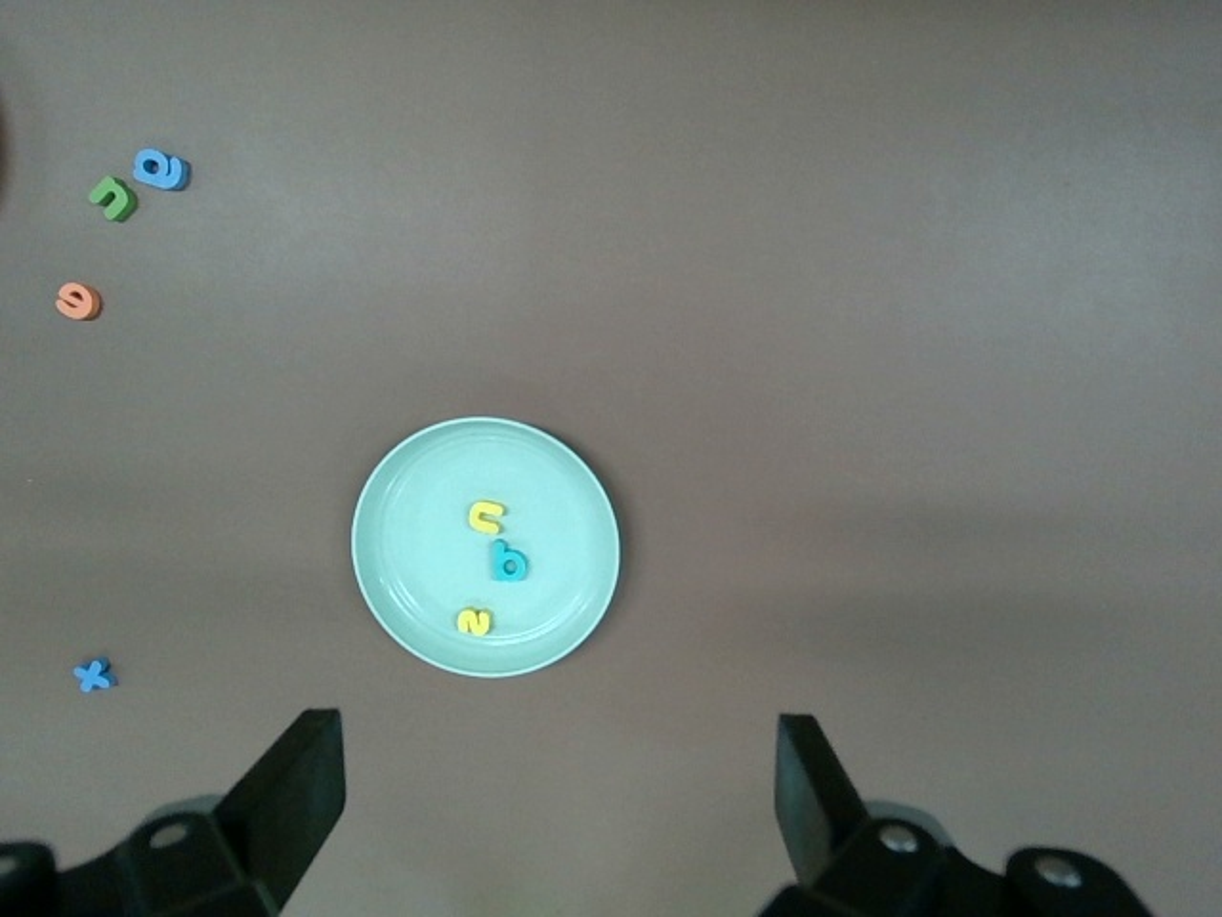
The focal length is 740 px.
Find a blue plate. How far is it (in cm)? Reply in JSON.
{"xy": [434, 568], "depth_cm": 56.9}
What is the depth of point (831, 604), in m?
0.571
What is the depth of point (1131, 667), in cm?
57.4
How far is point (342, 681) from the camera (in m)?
0.594
